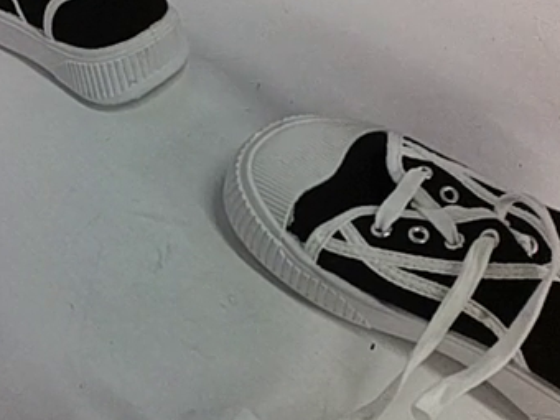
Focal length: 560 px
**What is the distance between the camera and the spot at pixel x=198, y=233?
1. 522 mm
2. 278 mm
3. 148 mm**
2

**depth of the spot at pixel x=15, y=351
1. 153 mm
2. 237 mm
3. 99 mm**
2

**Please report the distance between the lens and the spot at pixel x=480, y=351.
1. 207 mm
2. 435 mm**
1

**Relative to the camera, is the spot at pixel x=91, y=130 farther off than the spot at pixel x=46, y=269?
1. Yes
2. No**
1

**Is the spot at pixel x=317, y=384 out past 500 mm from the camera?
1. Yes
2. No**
2

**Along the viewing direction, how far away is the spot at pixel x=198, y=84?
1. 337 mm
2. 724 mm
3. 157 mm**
1

